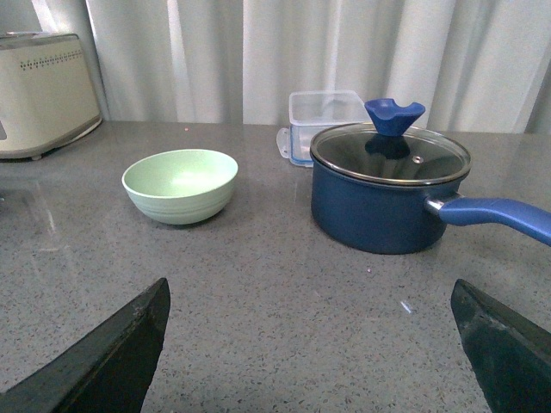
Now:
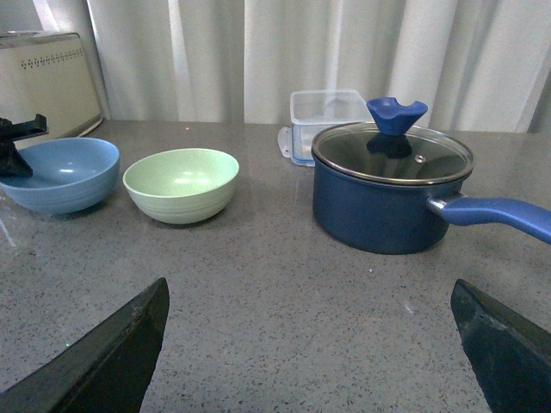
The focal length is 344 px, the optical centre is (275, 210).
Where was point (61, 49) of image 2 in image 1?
[60, 50]
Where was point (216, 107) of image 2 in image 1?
[215, 107]
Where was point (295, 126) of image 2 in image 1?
[294, 126]
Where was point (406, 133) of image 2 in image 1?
[404, 134]
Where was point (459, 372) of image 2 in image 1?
[456, 371]
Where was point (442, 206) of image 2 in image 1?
[439, 206]
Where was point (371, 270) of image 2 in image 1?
[369, 270]
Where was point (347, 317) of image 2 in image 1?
[345, 317]
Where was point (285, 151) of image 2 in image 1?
[284, 151]
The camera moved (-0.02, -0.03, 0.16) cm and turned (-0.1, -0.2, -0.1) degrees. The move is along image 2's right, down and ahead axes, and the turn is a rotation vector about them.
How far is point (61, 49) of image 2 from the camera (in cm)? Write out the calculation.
Same point in image 1: (60, 50)
Lens distortion: small
With the camera's turn undone = (60, 50) rotated by (0.1, 0.2, 0.1) degrees = (62, 49)
Disparity in x = 62 − 61 = 1 px, too small to triangulate
Depth ≈ 63.0 cm
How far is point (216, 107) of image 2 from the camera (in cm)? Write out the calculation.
Same point in image 1: (215, 107)
Lens distortion: small
With the camera's turn undone = (215, 107) rotated by (0.1, 0.2, 0.1) degrees = (216, 106)
Disparity in y = 106 − 107 = -1 px, too small to triangulate
Depth ≈ 75.8 cm
